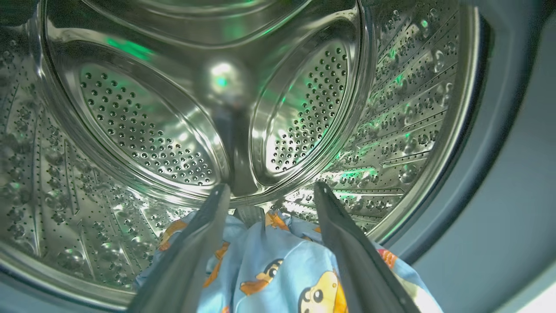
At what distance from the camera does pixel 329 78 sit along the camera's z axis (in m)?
0.383

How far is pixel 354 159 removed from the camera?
0.390 m

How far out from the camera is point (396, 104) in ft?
1.044

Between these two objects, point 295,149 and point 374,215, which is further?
point 295,149

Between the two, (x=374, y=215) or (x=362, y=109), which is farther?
(x=362, y=109)

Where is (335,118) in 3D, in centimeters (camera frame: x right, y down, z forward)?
(11.6, -6.5, 42.0)

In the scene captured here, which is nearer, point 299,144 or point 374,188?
point 374,188

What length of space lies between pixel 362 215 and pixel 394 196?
5.7cm

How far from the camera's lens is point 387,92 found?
332 millimetres

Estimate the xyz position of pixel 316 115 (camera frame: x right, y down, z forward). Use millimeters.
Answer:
(79, -69, 421)

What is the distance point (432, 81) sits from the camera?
0.856 feet

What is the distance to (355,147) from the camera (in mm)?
396

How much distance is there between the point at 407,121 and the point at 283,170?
0.245 m

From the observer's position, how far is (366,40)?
33.8cm

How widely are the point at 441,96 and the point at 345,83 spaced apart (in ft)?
0.542

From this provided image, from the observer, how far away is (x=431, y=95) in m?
0.264

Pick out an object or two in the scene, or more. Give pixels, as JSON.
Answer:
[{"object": "drum", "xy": [143, 131]}]

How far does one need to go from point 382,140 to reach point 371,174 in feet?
0.187
